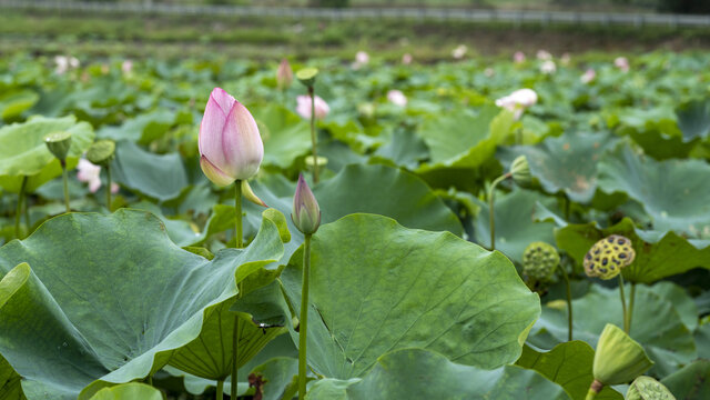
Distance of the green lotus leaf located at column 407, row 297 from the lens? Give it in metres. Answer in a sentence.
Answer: It's roughly 1.38m from the lens.
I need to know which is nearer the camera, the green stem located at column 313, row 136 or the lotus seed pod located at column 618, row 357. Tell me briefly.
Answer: Should be the lotus seed pod.
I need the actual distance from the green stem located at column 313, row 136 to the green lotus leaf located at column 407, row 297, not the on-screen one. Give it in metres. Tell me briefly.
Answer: Best guess: 0.89m.
